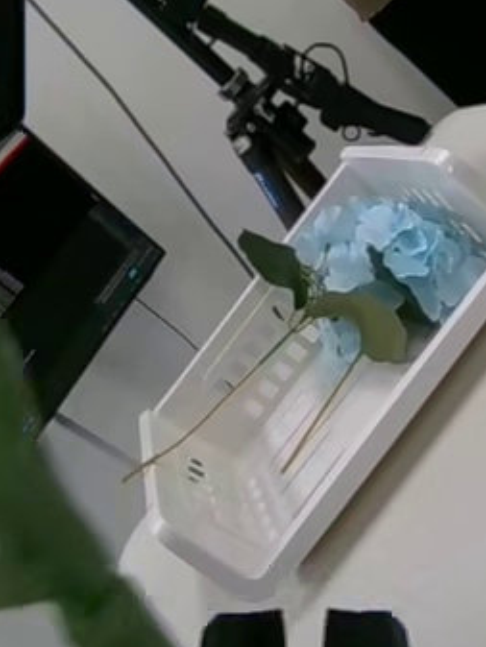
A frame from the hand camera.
Taking depth into account, what's the distance between the point at (x=446, y=509) and the point at (x=137, y=258) in m?
Answer:
1.82
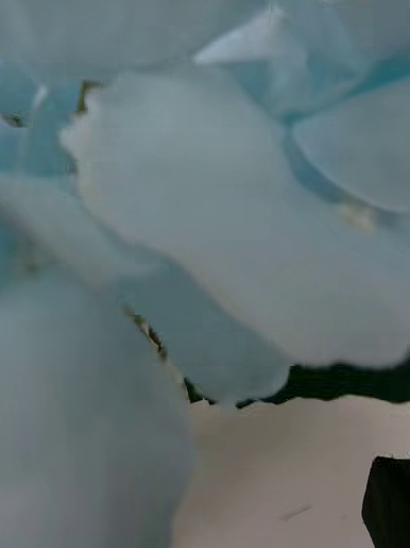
Taking depth into account, what's the distance between the point at (x=229, y=526) and the point at (x=232, y=479) in m?
Answer:
0.02
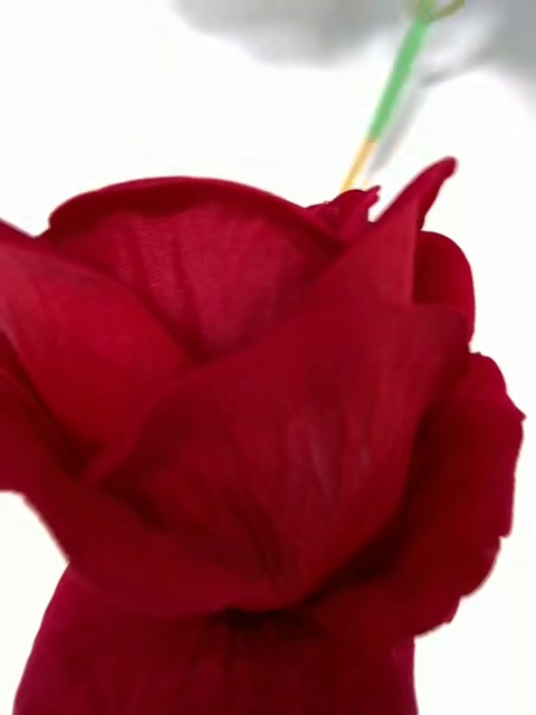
Taking depth into account, what's the distance between the point at (x=225, y=113) and the point at (x=493, y=239) in m?
Answer:
0.09
